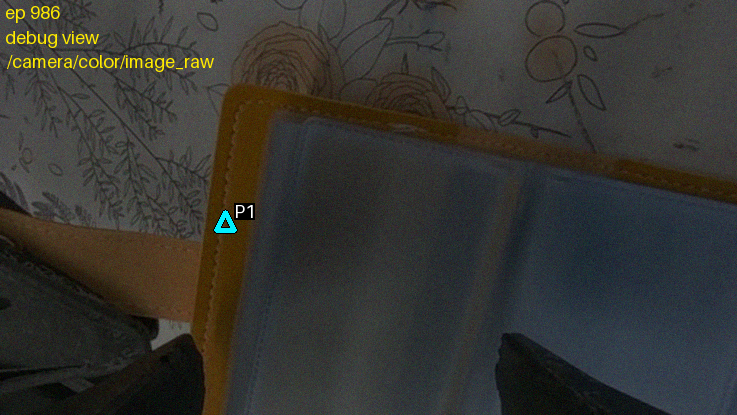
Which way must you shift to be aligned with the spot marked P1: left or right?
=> left
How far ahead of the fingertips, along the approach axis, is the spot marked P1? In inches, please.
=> 1.0 in
